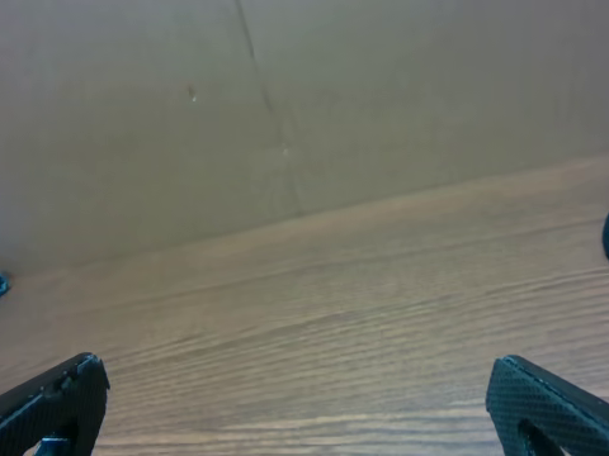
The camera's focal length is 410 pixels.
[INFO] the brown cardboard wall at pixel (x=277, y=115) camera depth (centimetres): 57.7
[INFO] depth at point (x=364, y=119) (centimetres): 57.0
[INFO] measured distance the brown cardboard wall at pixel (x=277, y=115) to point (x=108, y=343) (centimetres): 36.5
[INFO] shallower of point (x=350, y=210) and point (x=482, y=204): point (x=482, y=204)
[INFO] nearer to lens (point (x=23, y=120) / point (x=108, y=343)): point (x=108, y=343)
